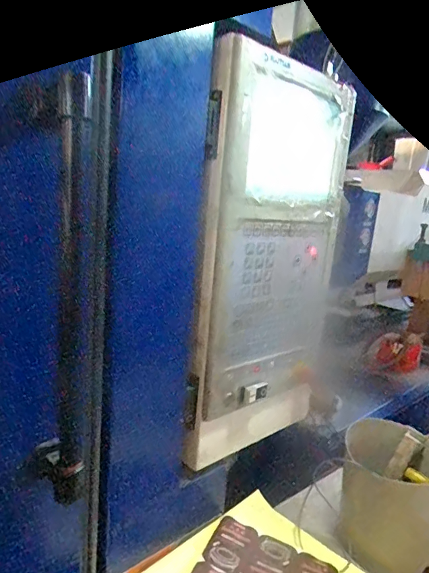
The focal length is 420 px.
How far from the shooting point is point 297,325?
0.887 meters

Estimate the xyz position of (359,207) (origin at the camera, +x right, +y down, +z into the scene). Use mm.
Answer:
(706, -383, 2069)

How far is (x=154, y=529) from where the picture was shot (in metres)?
0.717

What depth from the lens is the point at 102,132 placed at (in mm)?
575

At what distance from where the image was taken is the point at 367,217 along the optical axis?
210.6 centimetres

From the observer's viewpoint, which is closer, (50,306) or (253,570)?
(50,306)

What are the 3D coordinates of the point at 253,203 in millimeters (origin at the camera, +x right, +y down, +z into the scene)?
(66, -139, 705)

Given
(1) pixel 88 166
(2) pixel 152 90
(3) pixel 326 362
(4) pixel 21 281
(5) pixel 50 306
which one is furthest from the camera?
(3) pixel 326 362

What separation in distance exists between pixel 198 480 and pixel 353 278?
5.445 feet

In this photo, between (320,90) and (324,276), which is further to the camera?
(324,276)

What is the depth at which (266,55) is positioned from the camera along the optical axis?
69.6cm

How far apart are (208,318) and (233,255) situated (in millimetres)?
116

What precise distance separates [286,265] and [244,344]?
0.179 metres

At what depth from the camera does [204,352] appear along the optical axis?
728 mm

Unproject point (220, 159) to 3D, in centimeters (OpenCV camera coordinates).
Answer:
(1.1, -20.9, 69.7)

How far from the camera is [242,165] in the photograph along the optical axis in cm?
70.1

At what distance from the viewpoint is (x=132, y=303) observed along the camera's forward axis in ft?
2.045

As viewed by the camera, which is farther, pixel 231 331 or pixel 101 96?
pixel 231 331

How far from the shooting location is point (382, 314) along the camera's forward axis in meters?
2.565

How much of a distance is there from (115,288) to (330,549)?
25.22 inches

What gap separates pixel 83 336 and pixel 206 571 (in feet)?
1.542

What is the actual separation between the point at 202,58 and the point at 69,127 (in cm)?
30.0

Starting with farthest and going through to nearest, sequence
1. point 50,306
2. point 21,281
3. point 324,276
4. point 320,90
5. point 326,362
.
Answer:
point 326,362 > point 324,276 > point 320,90 > point 50,306 > point 21,281
